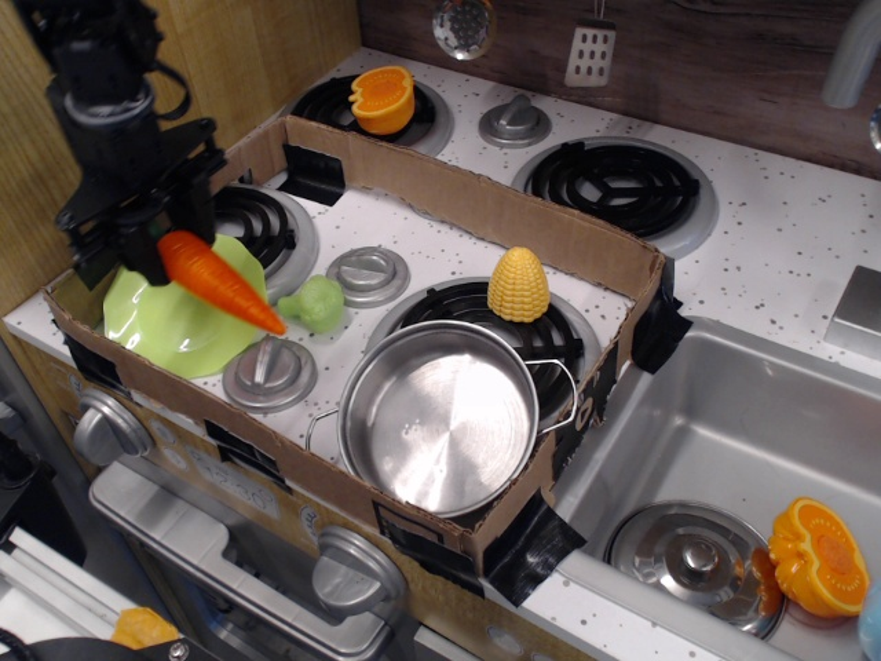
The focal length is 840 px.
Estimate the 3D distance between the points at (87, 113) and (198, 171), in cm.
7.4
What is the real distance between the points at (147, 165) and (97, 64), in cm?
6.0
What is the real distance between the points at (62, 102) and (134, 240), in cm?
7.3
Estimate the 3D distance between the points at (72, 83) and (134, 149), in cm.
4.2
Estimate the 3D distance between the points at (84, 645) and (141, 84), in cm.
25.0
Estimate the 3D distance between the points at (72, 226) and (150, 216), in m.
0.05
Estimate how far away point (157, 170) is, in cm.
42.3
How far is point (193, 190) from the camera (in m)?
0.45
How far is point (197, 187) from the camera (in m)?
0.45
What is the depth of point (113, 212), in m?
0.42
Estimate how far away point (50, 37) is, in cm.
37.2
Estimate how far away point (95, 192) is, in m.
0.42
